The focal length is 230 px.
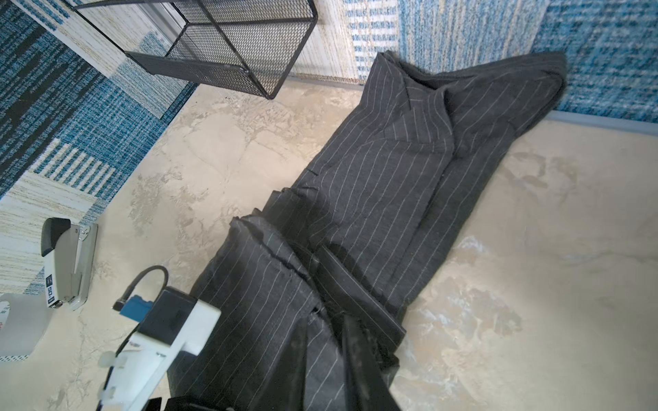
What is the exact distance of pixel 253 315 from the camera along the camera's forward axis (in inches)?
9.10

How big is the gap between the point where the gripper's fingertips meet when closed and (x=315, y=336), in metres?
0.115

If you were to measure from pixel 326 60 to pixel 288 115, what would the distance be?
0.099 m

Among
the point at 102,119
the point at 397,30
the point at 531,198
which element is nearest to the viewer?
the point at 531,198

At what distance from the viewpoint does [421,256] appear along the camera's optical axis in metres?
0.212

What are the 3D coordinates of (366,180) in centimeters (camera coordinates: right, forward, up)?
(4.4, 24.7, 2.2)

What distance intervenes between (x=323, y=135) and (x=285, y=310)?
216 mm

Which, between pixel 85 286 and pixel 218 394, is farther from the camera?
pixel 85 286

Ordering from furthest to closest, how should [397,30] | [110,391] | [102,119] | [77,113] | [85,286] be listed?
[102,119] → [77,113] → [85,286] → [397,30] → [110,391]

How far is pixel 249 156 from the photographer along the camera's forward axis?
364 mm

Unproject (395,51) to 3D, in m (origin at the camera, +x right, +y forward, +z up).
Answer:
(0.090, 0.293, 0.179)

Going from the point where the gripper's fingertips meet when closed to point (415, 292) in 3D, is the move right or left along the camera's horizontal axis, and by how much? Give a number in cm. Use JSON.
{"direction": "right", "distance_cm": 8.1}

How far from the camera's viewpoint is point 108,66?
458mm

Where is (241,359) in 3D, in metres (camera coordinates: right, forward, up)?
(-0.081, 0.223, -0.142)

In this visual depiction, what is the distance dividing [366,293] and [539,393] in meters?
0.130

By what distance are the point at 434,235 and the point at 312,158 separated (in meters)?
0.178

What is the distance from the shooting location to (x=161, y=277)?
1.083 ft

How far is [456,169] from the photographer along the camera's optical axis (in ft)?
0.750

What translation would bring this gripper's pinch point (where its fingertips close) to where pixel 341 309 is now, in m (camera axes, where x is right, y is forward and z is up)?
(0.016, 0.118, -0.041)

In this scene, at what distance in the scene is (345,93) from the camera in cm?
34.3

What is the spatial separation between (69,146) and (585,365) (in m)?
0.765

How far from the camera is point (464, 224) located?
21.8cm

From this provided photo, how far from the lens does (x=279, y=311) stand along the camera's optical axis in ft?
0.720

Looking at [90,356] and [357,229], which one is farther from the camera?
[90,356]

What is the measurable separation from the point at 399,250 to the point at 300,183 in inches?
5.55

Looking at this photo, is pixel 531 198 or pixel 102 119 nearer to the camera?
pixel 531 198

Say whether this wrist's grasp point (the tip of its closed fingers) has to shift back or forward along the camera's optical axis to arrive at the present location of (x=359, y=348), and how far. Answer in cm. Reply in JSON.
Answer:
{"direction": "back", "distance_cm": 2.0}
